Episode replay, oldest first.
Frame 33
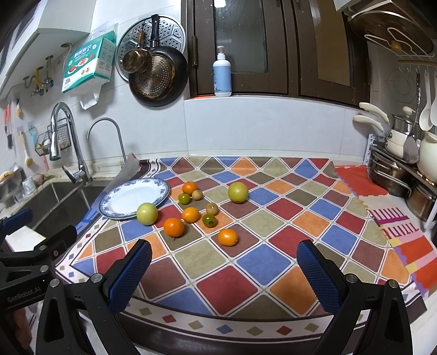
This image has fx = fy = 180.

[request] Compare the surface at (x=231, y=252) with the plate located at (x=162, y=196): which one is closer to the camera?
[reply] the surface at (x=231, y=252)
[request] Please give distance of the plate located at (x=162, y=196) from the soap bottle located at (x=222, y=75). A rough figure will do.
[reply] 0.43m
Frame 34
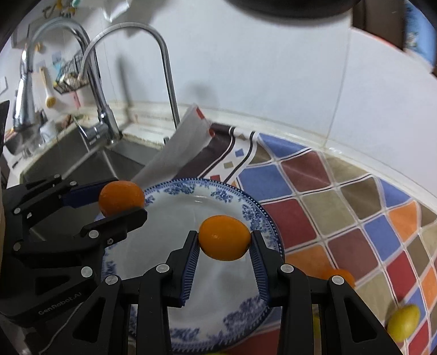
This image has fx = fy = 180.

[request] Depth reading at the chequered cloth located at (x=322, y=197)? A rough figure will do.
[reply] 0.23m
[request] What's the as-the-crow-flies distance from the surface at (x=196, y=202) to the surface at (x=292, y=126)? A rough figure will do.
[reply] 0.20m
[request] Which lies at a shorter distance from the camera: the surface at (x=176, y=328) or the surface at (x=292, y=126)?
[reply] the surface at (x=176, y=328)
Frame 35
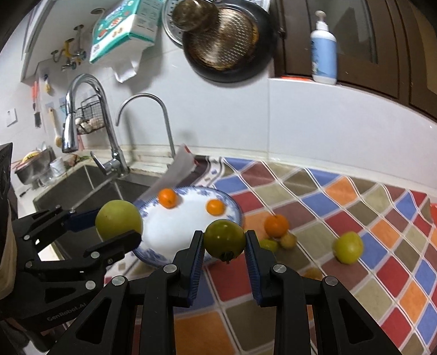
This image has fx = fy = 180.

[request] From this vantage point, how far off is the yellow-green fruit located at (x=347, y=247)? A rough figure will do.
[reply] 0.19m
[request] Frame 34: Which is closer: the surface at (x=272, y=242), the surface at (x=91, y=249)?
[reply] the surface at (x=91, y=249)
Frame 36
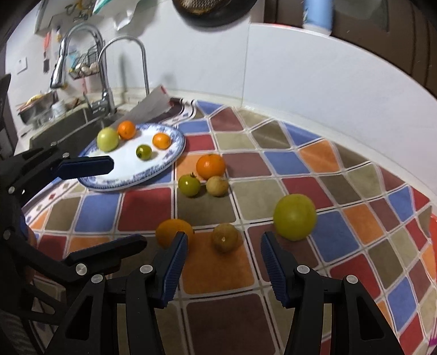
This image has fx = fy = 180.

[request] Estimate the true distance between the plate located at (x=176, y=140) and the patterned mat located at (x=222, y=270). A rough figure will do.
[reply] 0.25m
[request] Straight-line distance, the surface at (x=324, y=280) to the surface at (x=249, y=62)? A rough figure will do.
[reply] 0.39m
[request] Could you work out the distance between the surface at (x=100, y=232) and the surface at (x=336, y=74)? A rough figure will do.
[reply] 0.45m
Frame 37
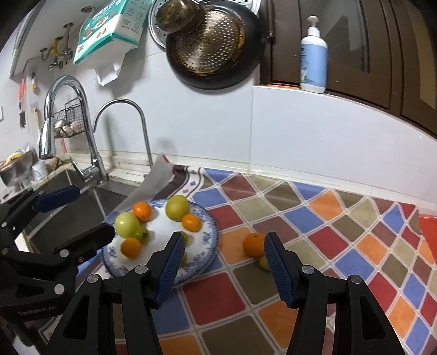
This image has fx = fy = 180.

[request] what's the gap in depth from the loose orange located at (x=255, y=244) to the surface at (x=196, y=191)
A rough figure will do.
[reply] 0.19m
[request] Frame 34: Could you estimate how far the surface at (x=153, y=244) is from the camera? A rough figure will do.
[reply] 0.19m
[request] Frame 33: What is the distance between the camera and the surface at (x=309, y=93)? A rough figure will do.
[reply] 0.55m
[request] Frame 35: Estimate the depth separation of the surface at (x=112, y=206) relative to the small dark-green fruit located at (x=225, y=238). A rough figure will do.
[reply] 0.03m
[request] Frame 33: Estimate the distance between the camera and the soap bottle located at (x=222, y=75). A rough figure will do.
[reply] 0.52m
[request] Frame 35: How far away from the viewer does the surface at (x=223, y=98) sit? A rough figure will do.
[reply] 0.41m
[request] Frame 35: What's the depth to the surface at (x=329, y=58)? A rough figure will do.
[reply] 0.26m
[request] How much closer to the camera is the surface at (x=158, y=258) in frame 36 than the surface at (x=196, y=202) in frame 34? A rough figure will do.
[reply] 0.15m
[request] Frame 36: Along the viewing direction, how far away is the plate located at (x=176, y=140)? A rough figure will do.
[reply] 0.32m
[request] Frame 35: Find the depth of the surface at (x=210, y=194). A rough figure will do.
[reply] 0.39m
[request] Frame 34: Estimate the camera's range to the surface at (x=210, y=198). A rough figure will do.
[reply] 0.23m
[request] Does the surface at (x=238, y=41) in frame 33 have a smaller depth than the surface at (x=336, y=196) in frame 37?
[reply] no
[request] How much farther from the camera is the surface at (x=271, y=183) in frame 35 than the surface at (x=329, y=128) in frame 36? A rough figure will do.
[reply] 0.12m
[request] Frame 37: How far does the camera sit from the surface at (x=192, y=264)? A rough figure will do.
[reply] 0.24m
